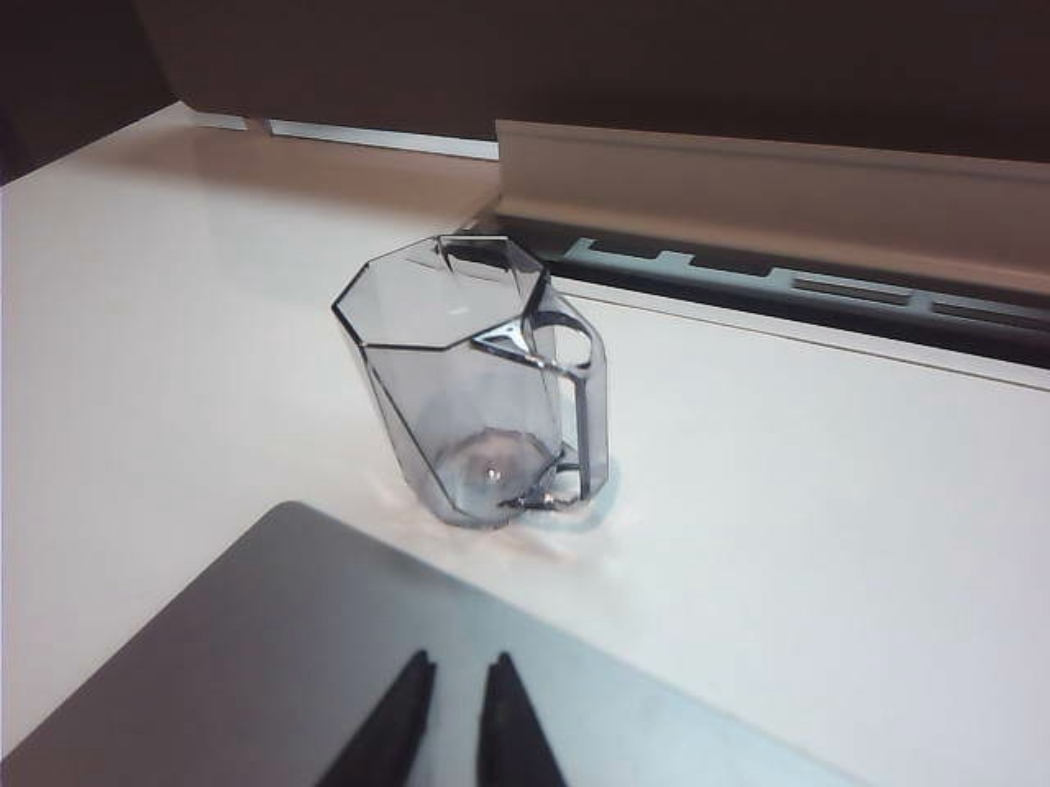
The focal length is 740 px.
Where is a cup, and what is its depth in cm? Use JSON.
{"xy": [476, 384], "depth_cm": 25.8}
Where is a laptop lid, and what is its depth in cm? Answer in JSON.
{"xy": [330, 655], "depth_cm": 25.6}
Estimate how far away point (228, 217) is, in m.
0.607
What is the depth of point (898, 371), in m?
0.355
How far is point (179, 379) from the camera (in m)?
0.438
